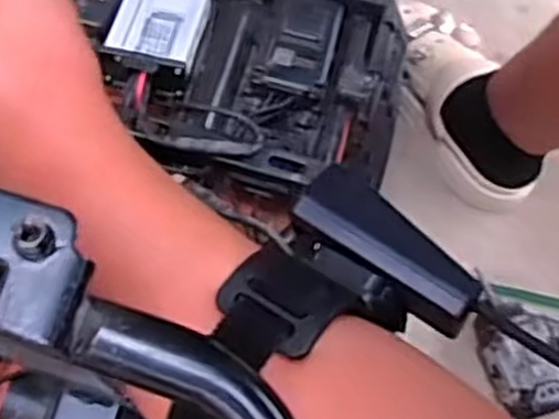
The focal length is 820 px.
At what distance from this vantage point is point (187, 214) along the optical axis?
0.298m

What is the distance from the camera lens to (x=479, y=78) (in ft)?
2.920

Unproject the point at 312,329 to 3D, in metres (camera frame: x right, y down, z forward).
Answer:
(0.009, 0.035, 0.258)

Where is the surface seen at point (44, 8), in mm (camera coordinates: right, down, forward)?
(-88, -76, 295)

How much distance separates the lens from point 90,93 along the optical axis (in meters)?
0.306

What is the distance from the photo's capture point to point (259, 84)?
63.7cm

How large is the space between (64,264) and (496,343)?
0.690 metres

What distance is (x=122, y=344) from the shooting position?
0.688 ft

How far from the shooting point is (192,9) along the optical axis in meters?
0.643

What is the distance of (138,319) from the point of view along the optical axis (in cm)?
21.3

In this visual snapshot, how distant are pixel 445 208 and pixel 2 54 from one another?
2.327 feet

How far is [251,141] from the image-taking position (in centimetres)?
60.0

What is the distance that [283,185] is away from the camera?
598mm

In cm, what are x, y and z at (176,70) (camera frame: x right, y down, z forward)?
(-7.9, -10.6, 61.6)
